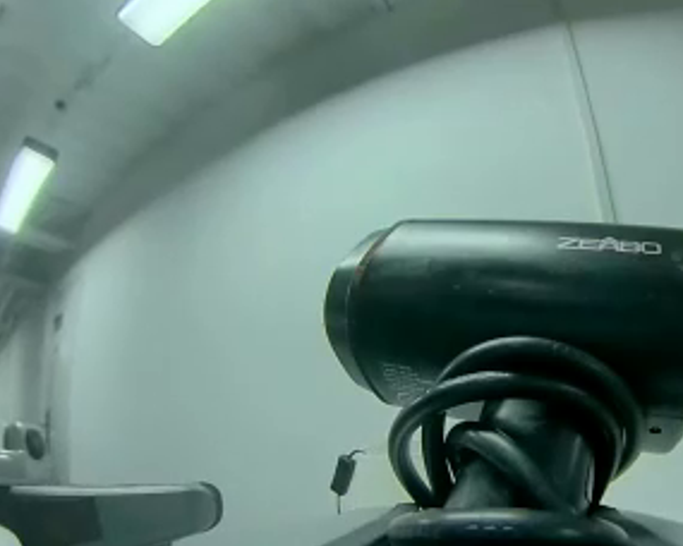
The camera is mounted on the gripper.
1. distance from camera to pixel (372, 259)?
12.4 cm
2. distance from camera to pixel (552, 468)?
6.7 cm
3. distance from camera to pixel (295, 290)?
107.5 cm
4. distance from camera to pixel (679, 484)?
36.4 cm
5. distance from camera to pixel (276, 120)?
144.4 cm
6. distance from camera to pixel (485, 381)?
8.3 cm
